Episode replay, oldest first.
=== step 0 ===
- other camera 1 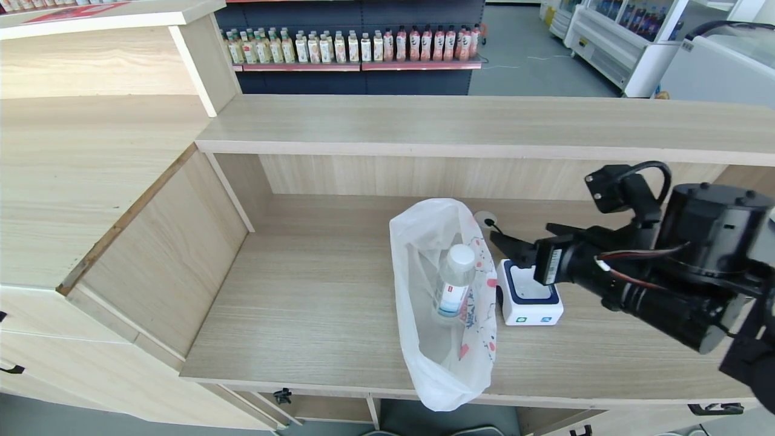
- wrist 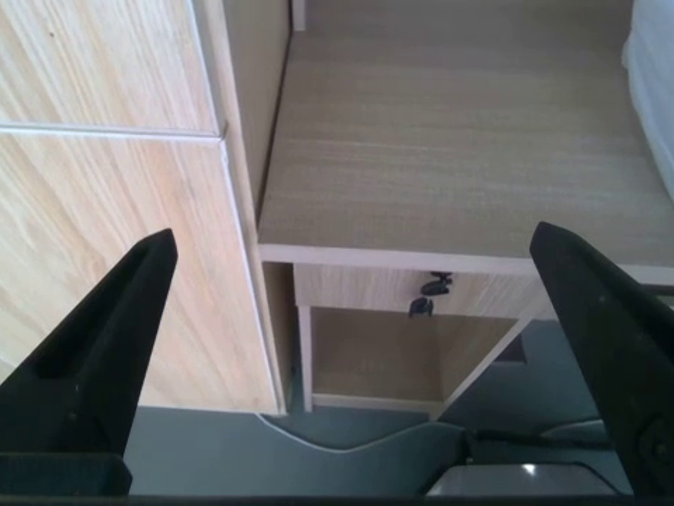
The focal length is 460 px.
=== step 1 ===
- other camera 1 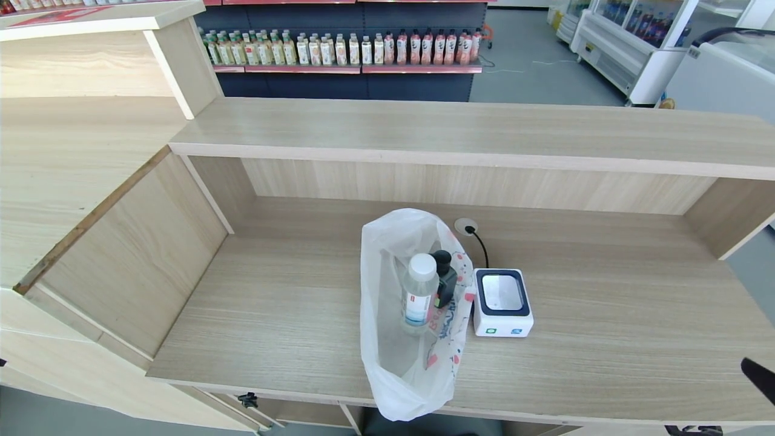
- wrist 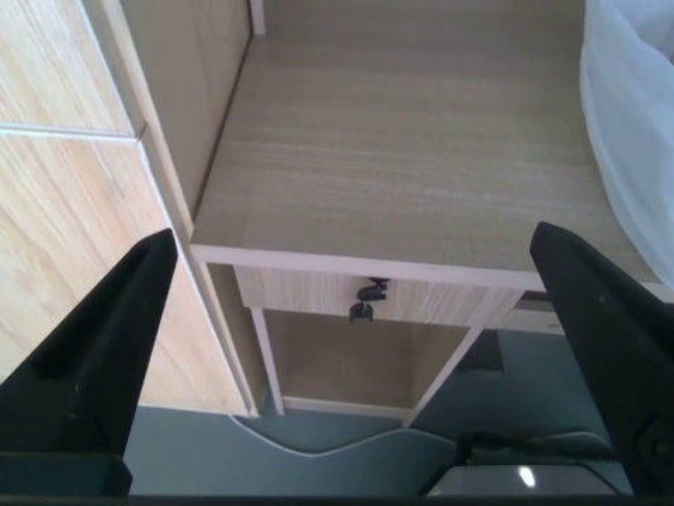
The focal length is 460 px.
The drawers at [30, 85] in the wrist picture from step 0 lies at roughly 277 millimeters from the camera.
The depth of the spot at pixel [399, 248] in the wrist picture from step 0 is 397 millimeters.
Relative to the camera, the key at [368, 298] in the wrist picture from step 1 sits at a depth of 433 millimeters.
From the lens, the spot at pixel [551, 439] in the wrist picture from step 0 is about 984 millimeters away.
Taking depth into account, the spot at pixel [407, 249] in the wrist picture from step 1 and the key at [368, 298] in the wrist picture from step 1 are 64 millimeters apart.
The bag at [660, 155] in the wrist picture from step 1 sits 370 millimeters from the camera.
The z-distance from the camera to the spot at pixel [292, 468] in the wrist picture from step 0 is 920 millimeters.
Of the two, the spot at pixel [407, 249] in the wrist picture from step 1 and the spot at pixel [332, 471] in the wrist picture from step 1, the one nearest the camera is the spot at pixel [407, 249] in the wrist picture from step 1.
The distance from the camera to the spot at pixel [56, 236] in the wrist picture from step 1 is 412 millimeters.
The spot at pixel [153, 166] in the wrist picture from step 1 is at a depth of 336 millimeters.
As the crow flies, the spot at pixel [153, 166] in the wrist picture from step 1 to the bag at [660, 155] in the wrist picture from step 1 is 379 millimeters.
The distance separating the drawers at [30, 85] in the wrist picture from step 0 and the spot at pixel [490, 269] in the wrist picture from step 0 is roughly 364 millimeters.
